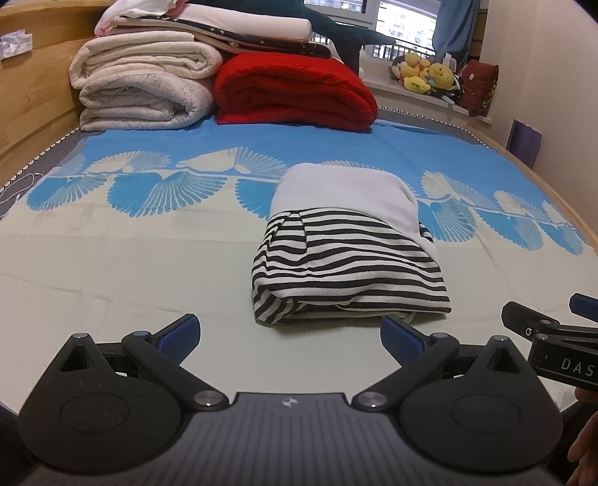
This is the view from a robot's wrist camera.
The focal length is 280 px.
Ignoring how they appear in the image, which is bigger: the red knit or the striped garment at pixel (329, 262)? The red knit
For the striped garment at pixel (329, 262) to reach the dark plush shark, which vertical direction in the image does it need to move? Up
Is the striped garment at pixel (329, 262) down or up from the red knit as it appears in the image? Down
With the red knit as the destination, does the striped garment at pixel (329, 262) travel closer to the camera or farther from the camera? Farther
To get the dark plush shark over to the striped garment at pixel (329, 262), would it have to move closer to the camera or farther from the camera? Closer
